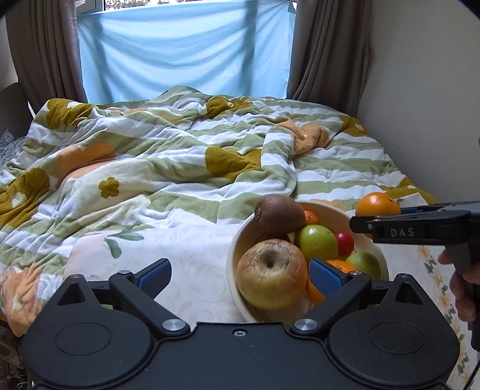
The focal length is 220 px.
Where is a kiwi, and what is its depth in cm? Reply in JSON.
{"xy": [279, 214], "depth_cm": 24.1}
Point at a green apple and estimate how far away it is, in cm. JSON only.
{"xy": [364, 262], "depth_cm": 21.2}
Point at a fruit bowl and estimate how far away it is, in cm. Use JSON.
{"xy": [334, 218], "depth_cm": 28.6}
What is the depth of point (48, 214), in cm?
52.4
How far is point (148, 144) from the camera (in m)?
0.70
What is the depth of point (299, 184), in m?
0.65
